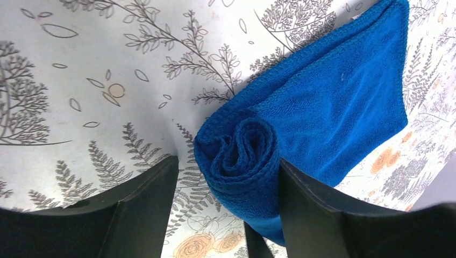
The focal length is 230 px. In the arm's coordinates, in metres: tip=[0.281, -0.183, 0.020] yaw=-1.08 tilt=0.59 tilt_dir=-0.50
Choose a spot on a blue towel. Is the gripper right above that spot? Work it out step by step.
Blue towel: pixel (319, 111)
Spot straight below the gripper: (225, 161)
Offset right in the picture ≈ 0.087 m
Offset up in the picture ≈ 0.012 m
Picture right, in the arm's axes = (cos(yaw), sin(yaw)) = (cos(-1.08), sin(-1.08)) = (0.471, -0.882)
Picture up, in the arm's axes = (-sin(yaw), cos(yaw)) = (0.882, 0.471)
Move = offset right · picture right + offset up · picture up = 0.087 · (0.471, -0.882) + 0.012 · (0.882, 0.471) = (0.052, -0.071) m
Target = tip + move = (0.281, -0.183) + (0.052, -0.071) = (0.333, -0.254) m
Length of the move = √(0.052² + (-0.071)²) = 0.088 m
Lined up (within 0.02 m)? 0.088 ≥ 0.02, so no
